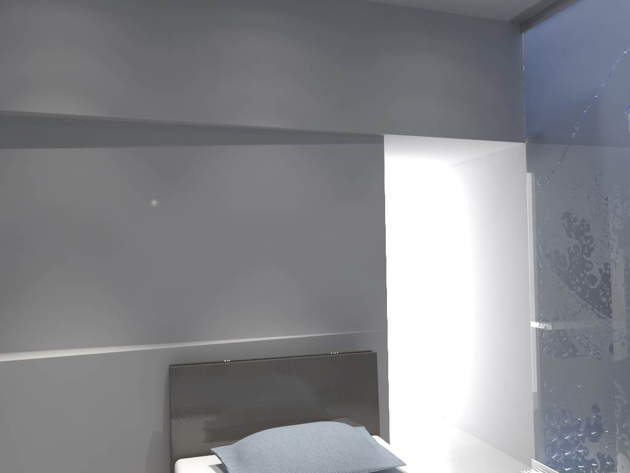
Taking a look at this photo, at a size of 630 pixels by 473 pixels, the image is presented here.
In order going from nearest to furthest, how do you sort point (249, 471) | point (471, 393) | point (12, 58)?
point (249, 471) → point (12, 58) → point (471, 393)

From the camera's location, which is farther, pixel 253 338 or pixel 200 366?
pixel 253 338

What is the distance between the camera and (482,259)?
3837 mm

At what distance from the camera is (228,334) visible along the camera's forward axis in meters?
2.81

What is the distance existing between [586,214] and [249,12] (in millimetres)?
2066

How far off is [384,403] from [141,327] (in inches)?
54.3

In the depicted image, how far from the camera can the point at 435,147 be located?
348 cm

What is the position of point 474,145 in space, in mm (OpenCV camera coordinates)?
(1007, -572, 3441)

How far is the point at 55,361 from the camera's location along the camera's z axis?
7.84ft

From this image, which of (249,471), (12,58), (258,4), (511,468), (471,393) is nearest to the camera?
(249,471)

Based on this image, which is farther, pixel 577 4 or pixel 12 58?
pixel 577 4

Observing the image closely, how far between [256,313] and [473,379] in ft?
6.31

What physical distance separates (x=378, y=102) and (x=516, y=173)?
1.07 meters

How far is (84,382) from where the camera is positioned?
2432 millimetres

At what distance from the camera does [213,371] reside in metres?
2.56

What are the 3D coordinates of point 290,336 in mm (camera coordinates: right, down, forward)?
(-128, 527, 2877)

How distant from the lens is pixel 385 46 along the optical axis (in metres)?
3.09

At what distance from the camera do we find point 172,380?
8.21 feet

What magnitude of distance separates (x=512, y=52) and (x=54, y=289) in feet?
9.60

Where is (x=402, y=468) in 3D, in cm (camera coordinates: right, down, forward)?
(37, 98, 230)

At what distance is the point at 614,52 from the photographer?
8.91 feet

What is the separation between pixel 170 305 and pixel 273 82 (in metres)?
1.27

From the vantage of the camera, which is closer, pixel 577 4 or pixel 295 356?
pixel 295 356
